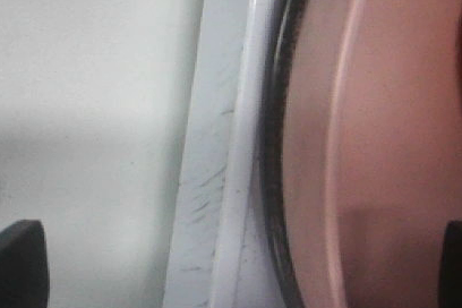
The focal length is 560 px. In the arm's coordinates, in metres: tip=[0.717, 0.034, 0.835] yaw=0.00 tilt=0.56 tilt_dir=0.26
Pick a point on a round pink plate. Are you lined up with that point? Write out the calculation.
Round pink plate: at (393, 90)
Spot straight below the gripper: (117, 162)
Offset right in the picture ≈ 0.066 m
Offset up in the picture ≈ 0.027 m
Picture right, in the arm's axes = (cos(yaw), sin(yaw)) = (cos(0.00), sin(0.00)) = (1.000, 0.000)
Picture up, in the arm's axes = (-sin(yaw), cos(yaw)) = (0.000, 1.000)
Move = offset right × picture right + offset up × picture up = 0.066 × (1.000, 0.000) + 0.027 × (0.000, 1.000) = (0.066, 0.027) m
New position = tip + move = (0.717, 0.034) + (0.066, 0.027) = (0.783, 0.061) m
Distance to move = √(0.066² + 0.027²) = 0.071 m
Lined up (within 0.02 m)? 0.071 ≥ 0.02, so no
